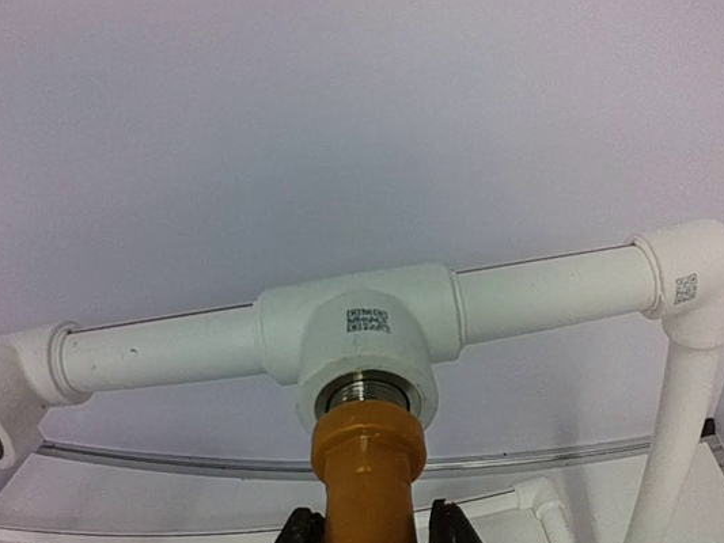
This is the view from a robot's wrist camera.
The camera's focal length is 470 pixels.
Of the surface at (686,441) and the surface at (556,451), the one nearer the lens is the surface at (686,441).
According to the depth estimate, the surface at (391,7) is 375 mm from the camera.
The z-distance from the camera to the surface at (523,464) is 537 mm.
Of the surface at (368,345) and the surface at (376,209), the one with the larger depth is the surface at (376,209).
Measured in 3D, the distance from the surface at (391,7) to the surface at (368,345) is 364 mm.
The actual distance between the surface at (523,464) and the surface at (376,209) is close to 369 mm.
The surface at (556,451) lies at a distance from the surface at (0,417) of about 596 mm.
